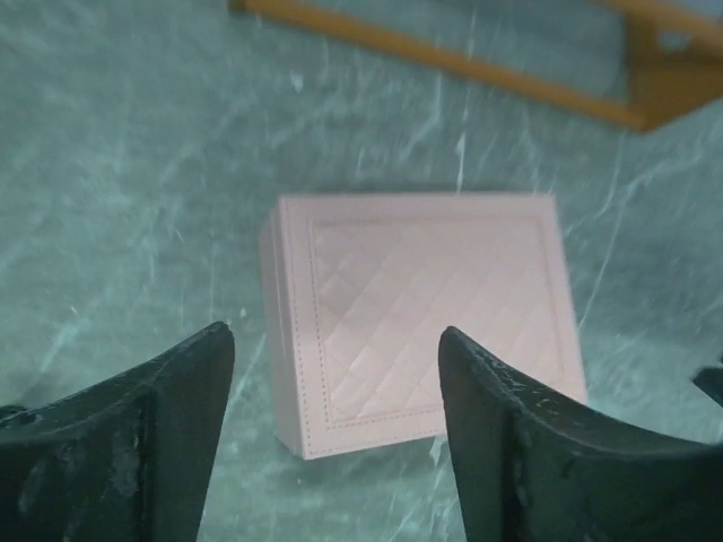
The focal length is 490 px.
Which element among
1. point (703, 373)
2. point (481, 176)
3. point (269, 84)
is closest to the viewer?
point (703, 373)

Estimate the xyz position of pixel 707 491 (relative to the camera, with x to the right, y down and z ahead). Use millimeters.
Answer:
(29, 19, 41)

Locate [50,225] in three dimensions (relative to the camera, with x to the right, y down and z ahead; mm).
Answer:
(-240, -35, 370)

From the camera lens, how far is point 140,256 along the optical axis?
388 millimetres

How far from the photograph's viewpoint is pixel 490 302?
14.48 inches

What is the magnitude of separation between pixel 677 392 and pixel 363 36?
20.48 inches

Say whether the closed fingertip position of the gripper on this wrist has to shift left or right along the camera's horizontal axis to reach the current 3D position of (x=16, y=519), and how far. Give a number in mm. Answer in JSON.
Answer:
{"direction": "left", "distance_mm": 33}

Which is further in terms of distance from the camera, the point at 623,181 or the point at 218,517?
the point at 623,181

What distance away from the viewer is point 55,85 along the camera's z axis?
38.7cm

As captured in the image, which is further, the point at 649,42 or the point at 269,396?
the point at 649,42

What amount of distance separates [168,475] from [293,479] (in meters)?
0.332

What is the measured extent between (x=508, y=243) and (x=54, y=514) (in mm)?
360

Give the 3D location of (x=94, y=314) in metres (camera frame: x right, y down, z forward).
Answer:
(-0.206, 0.033, 0.370)

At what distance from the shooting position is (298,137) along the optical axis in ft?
1.479

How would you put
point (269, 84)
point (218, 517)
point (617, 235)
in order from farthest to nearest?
point (617, 235), point (269, 84), point (218, 517)

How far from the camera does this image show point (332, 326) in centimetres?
32.3

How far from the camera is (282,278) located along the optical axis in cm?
32.4

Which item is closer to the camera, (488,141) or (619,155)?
(488,141)

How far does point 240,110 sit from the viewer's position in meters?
0.436

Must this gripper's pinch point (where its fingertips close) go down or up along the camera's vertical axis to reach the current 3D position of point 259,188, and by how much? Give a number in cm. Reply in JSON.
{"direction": "up", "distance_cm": 9.2}

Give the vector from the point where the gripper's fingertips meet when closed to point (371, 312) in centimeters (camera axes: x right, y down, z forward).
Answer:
(1.4, 1.0, 18.5)

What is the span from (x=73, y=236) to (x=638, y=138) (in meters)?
0.627

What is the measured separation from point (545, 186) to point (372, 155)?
0.671 feet

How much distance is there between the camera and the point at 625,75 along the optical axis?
0.613 m

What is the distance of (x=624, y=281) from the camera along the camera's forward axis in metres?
0.556

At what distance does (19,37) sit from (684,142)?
73.5 centimetres

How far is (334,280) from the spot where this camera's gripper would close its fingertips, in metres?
0.180
